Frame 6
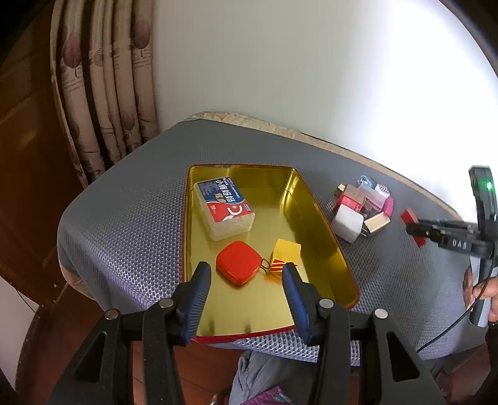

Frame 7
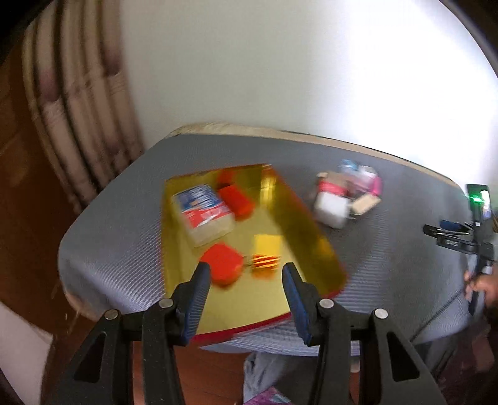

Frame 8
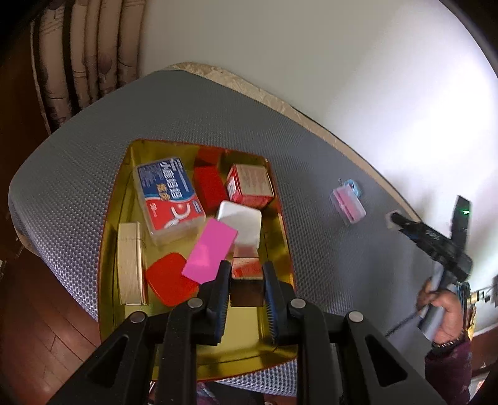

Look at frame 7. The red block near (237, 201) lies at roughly 29.2 centimeters from the camera.
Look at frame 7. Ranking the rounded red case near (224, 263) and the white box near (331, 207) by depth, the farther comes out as the white box.
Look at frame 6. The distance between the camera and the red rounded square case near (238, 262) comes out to 21.3 centimeters.
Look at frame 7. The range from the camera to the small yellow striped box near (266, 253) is 20.8 centimeters.
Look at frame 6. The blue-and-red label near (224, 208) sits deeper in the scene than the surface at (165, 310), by 17.4 centimeters.
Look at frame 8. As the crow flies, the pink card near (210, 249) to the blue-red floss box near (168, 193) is 7.2 centimeters.
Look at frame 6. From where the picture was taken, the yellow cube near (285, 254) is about 21.2 centimeters away.
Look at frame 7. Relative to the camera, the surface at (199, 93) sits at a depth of 54.2 centimeters.
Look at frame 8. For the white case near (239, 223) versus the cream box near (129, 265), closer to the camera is the cream box.
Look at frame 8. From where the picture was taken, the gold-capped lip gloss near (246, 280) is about 10.1 centimeters away.
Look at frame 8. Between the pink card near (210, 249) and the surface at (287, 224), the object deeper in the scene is the surface at (287, 224).
